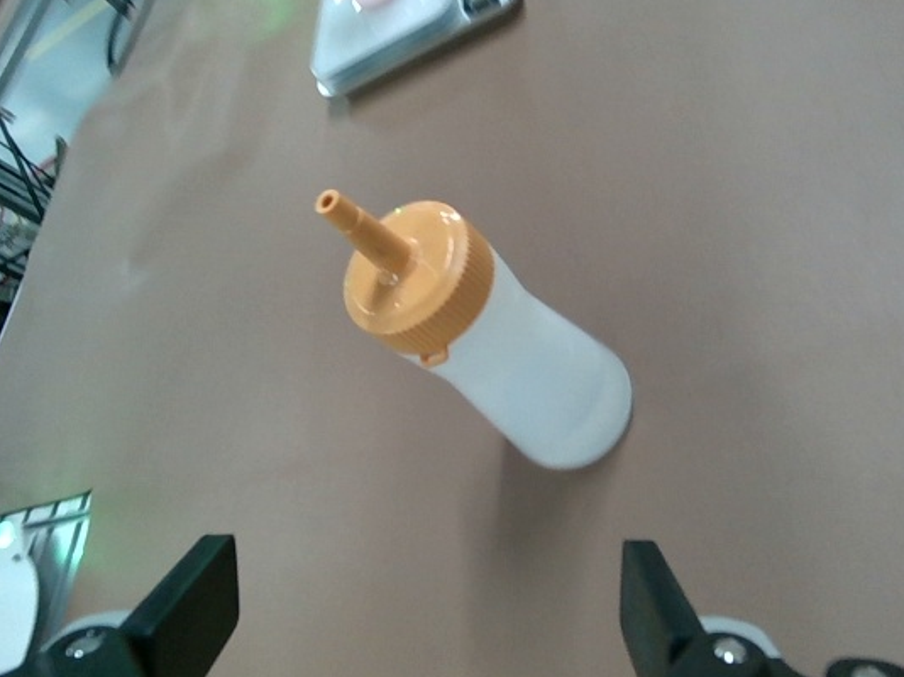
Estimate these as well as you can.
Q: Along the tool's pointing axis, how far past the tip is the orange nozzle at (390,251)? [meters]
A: 0.062 m.
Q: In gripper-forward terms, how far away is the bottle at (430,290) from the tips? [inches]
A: 2.2 in.
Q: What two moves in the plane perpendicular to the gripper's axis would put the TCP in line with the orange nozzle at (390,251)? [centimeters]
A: 1.8 cm left and 7.4 cm up.
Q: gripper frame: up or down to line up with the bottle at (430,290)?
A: Up.
